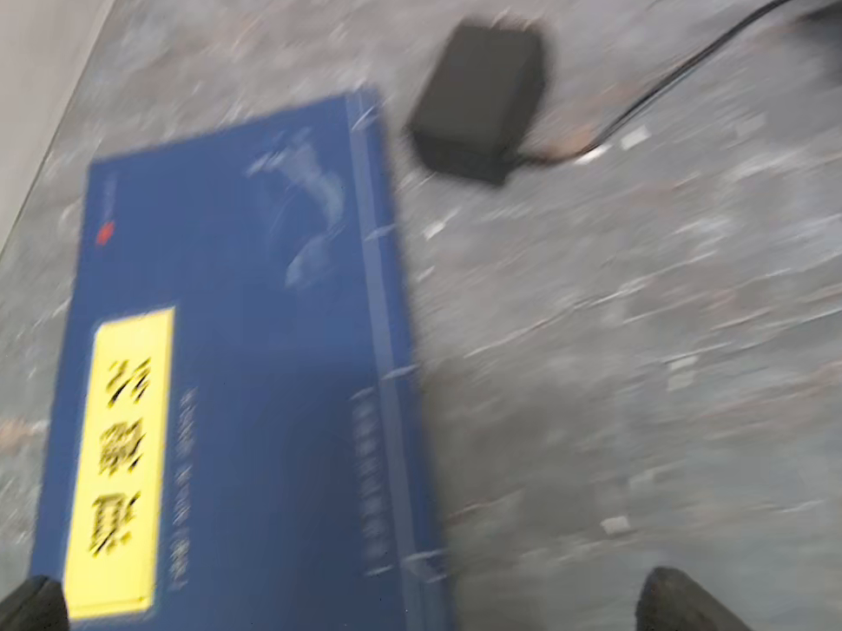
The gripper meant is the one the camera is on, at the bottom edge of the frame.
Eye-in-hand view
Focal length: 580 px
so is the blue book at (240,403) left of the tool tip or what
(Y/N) Y.
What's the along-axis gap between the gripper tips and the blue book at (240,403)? 9.3cm.
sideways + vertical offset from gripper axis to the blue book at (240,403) 3.3cm left; 3.0cm down.
